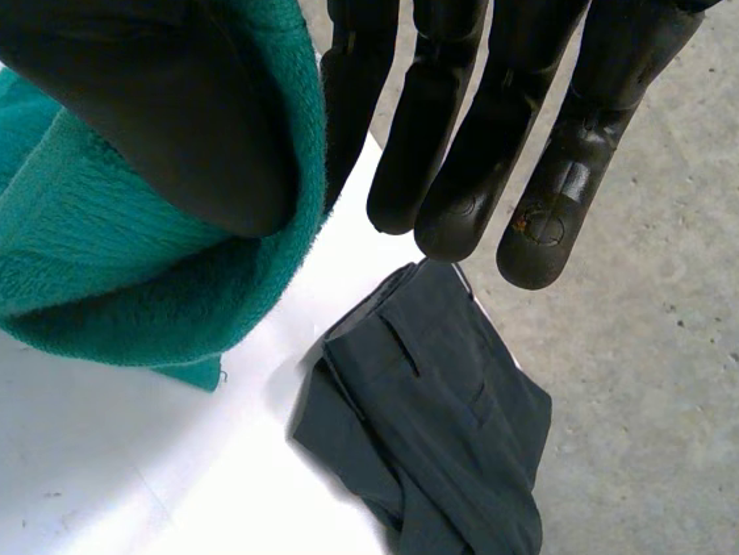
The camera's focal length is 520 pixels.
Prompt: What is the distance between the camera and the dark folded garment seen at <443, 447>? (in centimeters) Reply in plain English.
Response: Maybe 33.8 centimetres.

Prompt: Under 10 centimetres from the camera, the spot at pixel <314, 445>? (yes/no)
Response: no

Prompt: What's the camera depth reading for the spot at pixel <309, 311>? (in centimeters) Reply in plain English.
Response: Maybe 39.6 centimetres.

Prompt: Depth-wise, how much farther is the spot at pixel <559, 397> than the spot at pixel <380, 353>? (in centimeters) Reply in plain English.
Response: Roughly 39.8 centimetres.

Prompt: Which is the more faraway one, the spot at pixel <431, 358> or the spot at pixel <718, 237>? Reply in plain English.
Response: The spot at pixel <718, 237>, it's more distant.

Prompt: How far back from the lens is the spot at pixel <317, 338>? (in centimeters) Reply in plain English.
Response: I'd say 38.9 centimetres.

